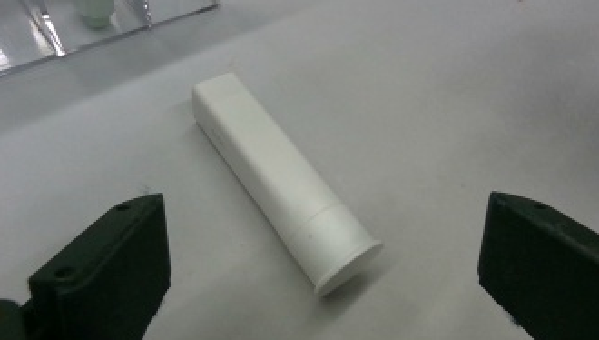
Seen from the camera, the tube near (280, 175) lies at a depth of 13.1cm.
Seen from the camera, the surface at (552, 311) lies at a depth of 7.6cm.
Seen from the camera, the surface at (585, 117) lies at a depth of 21.1cm.
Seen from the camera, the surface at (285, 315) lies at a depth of 12.7cm.
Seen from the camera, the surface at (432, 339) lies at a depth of 13.1cm.
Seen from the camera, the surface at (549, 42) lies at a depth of 24.6cm.
